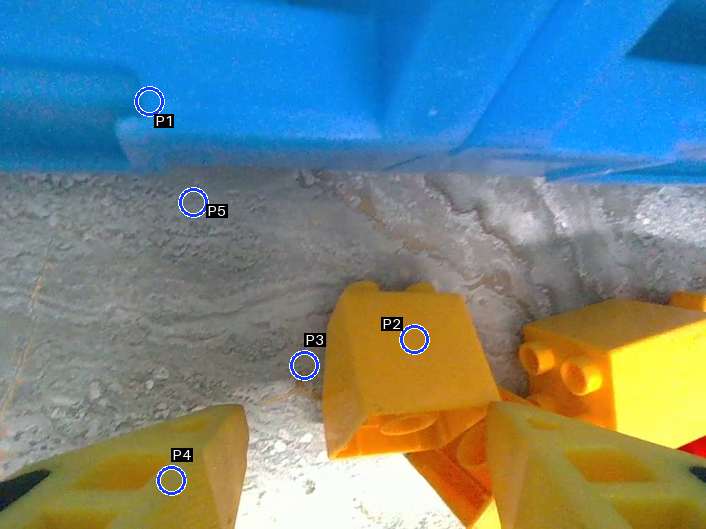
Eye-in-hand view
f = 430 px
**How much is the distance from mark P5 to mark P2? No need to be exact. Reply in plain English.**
It comes to 0.06 meters.

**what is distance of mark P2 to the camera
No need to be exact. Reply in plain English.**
0.10 meters, roughly.

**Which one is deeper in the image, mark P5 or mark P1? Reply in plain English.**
Farther: mark P5

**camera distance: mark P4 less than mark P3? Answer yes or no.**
yes

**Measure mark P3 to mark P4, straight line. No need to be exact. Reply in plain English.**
About 0.05 meters.

